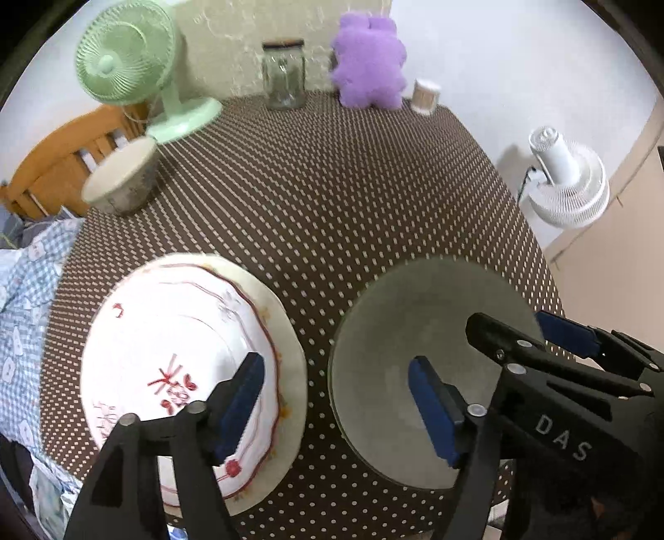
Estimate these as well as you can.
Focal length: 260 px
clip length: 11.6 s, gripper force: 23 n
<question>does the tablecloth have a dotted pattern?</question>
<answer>yes, it's dark brown with light dots.</answer>
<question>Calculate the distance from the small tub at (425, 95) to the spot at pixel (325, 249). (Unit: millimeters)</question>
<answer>401</answer>
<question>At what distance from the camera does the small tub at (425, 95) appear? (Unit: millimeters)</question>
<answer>366</answer>
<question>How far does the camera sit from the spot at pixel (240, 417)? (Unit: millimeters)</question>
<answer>83</answer>
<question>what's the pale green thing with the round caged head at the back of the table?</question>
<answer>a fan</answer>
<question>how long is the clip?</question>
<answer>11.6 s</answer>
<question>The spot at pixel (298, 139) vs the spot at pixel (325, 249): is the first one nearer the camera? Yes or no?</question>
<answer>no</answer>
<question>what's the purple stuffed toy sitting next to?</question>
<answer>it's between a clear glass jar and a small white container.</answer>
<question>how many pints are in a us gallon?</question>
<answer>there are 8 pints in a us gallon.</answer>
